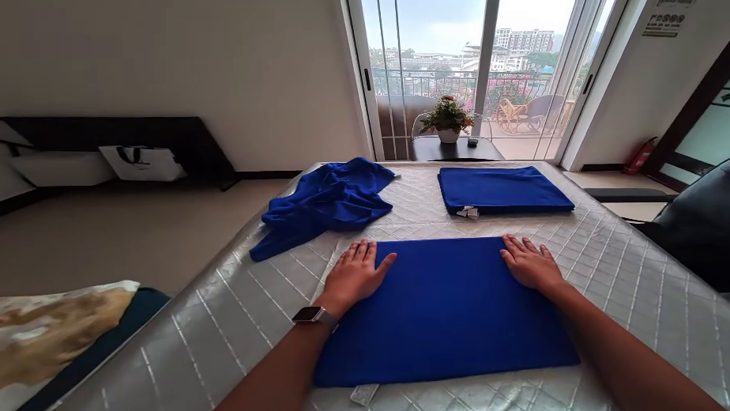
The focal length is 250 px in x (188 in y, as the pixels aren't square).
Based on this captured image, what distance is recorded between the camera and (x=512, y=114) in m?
2.94

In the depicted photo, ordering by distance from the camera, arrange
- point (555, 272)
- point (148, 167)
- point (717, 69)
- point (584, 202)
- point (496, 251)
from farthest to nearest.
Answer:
point (148, 167) → point (717, 69) → point (584, 202) → point (496, 251) → point (555, 272)

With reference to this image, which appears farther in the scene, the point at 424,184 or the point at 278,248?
the point at 424,184

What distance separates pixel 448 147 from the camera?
1156 millimetres

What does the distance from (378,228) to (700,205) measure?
105.9cm

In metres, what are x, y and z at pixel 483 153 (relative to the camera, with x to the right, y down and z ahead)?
(0.540, -0.321, 1.059)

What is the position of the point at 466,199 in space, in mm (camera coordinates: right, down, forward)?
(254, -16, 608)

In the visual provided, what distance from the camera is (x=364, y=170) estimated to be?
2.845ft

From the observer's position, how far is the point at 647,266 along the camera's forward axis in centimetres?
36.9

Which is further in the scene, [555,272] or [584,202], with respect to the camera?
[584,202]

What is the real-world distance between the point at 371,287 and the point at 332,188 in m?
0.41

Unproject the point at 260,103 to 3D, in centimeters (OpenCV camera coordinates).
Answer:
(-64.7, -88.0, 184.4)

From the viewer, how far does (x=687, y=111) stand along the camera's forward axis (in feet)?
4.16

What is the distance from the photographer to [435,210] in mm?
635

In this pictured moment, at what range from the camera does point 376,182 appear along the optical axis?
31.26 inches

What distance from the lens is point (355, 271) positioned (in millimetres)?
475

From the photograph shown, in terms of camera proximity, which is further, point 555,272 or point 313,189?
point 313,189

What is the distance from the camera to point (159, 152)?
234.6 cm

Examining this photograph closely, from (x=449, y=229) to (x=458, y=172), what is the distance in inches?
12.82

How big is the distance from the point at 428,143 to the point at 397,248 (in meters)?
0.85

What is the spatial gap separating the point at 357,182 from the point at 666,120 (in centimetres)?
267.5

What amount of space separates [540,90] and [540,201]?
4.72m

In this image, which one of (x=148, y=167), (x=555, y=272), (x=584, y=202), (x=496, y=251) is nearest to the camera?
(x=555, y=272)
